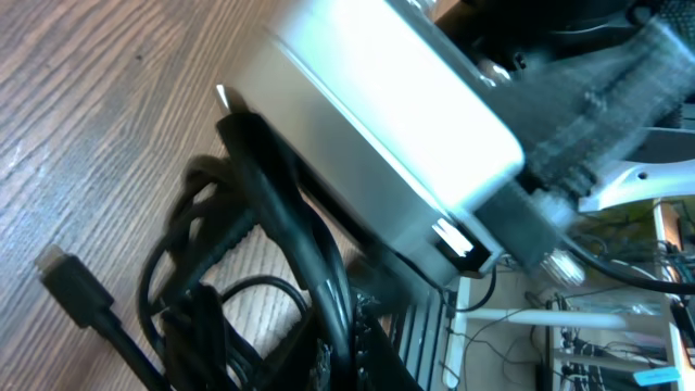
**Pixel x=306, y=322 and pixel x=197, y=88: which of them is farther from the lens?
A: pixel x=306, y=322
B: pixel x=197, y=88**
B

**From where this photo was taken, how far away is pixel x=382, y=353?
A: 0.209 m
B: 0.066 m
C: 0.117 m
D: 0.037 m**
B

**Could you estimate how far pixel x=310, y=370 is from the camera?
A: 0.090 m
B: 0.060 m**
B

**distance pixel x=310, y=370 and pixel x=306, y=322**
0.020 m.

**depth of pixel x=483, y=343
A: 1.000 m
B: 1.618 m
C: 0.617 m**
B

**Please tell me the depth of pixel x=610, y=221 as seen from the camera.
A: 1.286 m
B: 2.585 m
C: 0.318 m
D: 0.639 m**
A

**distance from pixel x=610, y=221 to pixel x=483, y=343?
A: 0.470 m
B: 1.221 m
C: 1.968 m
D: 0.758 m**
D

